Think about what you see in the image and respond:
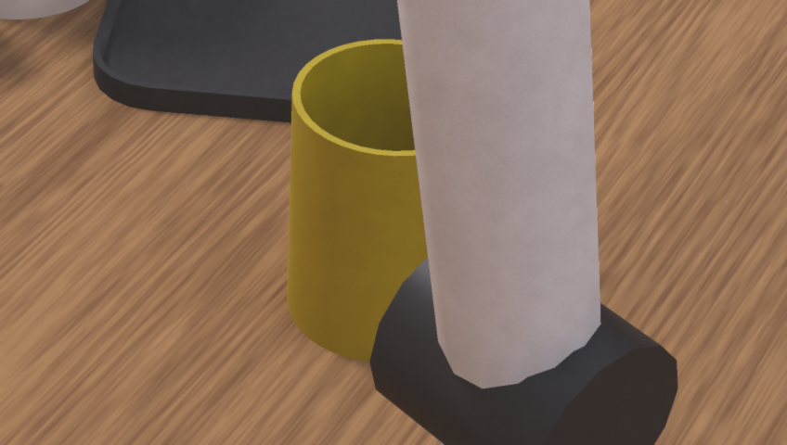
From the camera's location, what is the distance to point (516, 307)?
1.847 feet

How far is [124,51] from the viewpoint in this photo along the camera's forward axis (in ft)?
3.236

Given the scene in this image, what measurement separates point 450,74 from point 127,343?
35.8 centimetres

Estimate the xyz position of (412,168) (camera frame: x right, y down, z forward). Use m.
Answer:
(0.007, -0.020, 0.774)

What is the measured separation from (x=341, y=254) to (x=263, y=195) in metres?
0.117

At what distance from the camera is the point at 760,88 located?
994 millimetres

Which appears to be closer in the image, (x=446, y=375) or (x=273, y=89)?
(x=446, y=375)

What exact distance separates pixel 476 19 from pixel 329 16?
0.532 m

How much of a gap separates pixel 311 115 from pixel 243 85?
0.150 m

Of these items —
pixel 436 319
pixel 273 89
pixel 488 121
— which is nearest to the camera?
pixel 488 121

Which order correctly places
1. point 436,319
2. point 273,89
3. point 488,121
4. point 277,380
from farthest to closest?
1. point 273,89
2. point 277,380
3. point 436,319
4. point 488,121

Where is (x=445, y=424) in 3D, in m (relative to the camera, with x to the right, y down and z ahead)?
(0.015, 0.058, 0.605)

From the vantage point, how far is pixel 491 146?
52.1 cm

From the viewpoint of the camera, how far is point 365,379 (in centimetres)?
82.5

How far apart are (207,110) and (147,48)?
0.056m

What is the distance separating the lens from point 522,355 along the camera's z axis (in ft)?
1.894

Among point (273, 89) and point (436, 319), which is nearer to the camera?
point (436, 319)

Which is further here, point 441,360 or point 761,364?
point 761,364

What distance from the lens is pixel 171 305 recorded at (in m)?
0.854

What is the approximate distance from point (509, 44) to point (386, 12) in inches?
20.88

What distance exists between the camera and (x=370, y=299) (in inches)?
32.02

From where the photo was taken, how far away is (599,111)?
3.192ft

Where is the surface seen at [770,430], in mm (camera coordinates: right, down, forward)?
(145, 80, 814)
